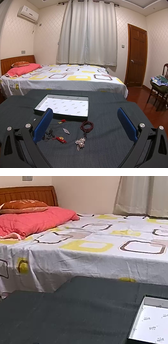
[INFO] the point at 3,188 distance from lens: 1.663 m
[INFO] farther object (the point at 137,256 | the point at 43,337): the point at 137,256
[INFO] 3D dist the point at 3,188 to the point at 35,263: 1.109 m
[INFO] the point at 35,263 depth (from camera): 0.981 m
